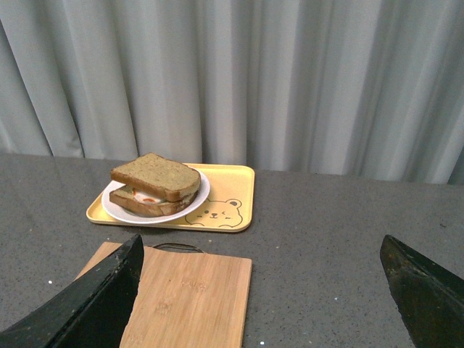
Please estimate how far the top slice lies ahead of the gripper tips along its pointing axis. 14.9 in.
How much left-right adjustment before the fingers are lined up with the top slice? Left by 5.3 in.
